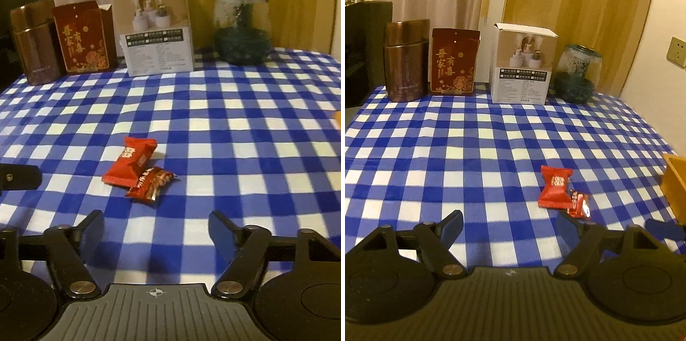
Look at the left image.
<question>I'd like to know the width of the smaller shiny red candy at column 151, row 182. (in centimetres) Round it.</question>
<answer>Probably around 3 cm.</answer>
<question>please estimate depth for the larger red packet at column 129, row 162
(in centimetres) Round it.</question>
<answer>26 cm or so.</answer>
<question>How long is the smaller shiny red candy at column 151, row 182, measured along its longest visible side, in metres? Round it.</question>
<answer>close to 0.04 m</answer>
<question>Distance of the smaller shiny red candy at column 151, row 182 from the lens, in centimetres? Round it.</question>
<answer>Its depth is about 25 cm.</answer>
